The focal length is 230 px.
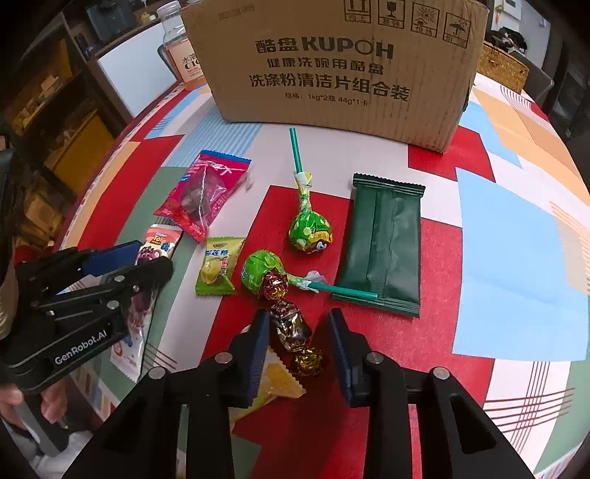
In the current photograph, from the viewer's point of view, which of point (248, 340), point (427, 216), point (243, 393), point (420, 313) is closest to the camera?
point (243, 393)

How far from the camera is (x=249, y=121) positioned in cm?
21.1

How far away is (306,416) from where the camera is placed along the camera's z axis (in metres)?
0.11

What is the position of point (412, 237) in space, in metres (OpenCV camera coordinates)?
(0.072, -0.011, 0.130)

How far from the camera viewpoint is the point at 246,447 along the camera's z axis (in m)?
0.10

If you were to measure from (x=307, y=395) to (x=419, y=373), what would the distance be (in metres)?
0.07

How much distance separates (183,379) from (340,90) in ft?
0.69

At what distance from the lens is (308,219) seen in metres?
0.13

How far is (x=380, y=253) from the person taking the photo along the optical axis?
0.13 metres

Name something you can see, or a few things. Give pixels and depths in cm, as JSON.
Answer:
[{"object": "foil-wrapped twist candy", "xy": [291, 328], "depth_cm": 11.3}]

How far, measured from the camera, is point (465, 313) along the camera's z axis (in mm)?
115

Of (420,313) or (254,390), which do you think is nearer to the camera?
(254,390)

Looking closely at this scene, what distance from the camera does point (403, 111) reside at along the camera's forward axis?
142 mm

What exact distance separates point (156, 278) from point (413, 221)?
0.18 m

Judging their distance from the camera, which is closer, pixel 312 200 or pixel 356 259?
pixel 356 259

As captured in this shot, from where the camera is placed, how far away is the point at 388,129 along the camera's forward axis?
16.7 centimetres

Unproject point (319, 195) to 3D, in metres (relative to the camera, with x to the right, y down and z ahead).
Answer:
(0.016, -0.043, 0.163)

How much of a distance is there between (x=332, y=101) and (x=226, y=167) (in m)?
0.10
